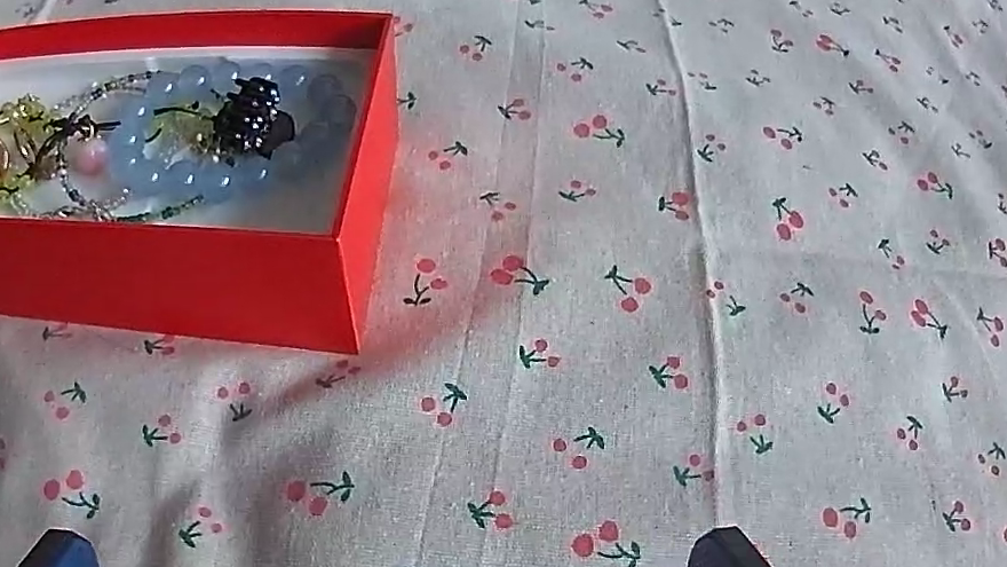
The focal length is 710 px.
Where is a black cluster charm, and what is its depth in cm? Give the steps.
Pixel: (250, 120)
Opposite edges: (212, 124), (285, 113)
Span in pixels = sqrt((285 - 212)^2 + (124 - 113)^2) = 74 px
True span ≈ 2.2 cm
Depth = focal length * true span / span in pixels = 710 * 2.2 / 74 = 21.1 cm
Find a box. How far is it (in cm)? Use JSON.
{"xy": [294, 281], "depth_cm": 18.2}
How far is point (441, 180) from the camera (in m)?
0.244
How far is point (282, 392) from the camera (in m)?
0.207
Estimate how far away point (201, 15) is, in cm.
21.5
